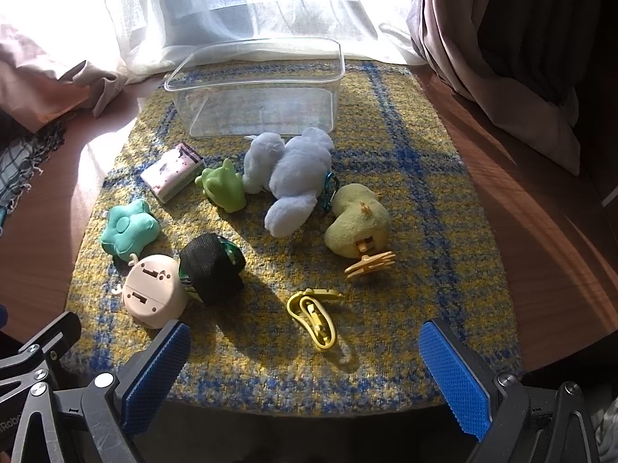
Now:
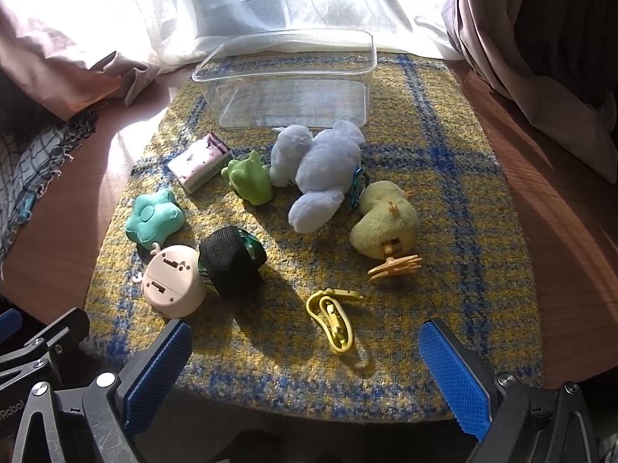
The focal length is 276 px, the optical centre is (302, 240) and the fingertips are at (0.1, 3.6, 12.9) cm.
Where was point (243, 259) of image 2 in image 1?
[224, 265]
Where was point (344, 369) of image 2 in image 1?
[329, 365]
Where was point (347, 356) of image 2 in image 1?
[331, 353]
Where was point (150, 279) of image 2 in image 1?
[131, 290]
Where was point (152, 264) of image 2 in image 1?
[131, 275]
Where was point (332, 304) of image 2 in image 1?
[312, 303]
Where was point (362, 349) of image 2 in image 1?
[344, 344]
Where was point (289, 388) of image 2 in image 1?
[278, 388]
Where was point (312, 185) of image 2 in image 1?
[286, 190]
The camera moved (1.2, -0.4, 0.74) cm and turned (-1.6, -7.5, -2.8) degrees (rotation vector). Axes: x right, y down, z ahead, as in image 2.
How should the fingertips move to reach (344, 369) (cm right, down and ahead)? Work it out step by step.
Match in image 1: (329, 365)
Lens distortion: too large to triangulate
Depth ≈ 21.0 cm
Right of the camera ≈ 3.5 cm
Down from the camera ≈ 10.8 cm
From the fingertips = (right, down, depth) − fingertips = (3.5, 10.8, 21.0) − (0.1, 3.6, 12.9) = (3.4, 7.2, 8.1) cm
Between the fingers? no
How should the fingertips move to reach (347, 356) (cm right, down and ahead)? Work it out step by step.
Match in image 1: (331, 353)
Lens distortion: too large to triangulate
Depth ≈ 21.4 cm
Right of the camera ≈ 3.8 cm
Down from the camera ≈ 9.8 cm
From the fingertips = (right, down, depth) − fingertips = (3.8, 9.8, 21.4) − (0.1, 3.6, 12.9) = (3.7, 6.2, 8.5) cm
Between the fingers? no
